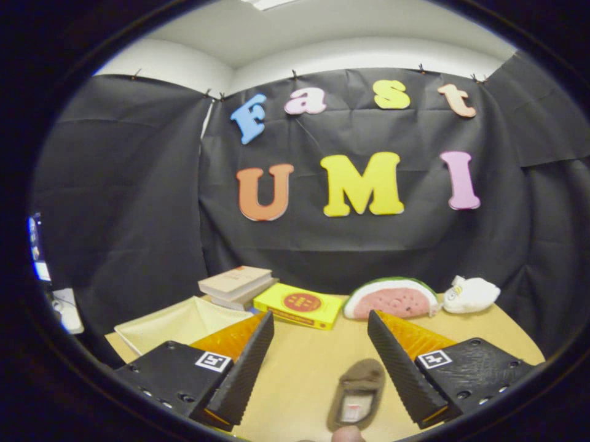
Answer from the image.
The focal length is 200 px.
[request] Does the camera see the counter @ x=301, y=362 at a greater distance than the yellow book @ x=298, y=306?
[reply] no
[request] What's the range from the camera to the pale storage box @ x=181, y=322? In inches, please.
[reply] 14.6 inches
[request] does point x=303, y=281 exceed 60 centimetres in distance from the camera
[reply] yes
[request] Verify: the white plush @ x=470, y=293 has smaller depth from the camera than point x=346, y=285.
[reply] yes
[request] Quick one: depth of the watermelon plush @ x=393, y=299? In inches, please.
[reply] 19.0 inches
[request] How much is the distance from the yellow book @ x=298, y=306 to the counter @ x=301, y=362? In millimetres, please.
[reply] 243 millimetres
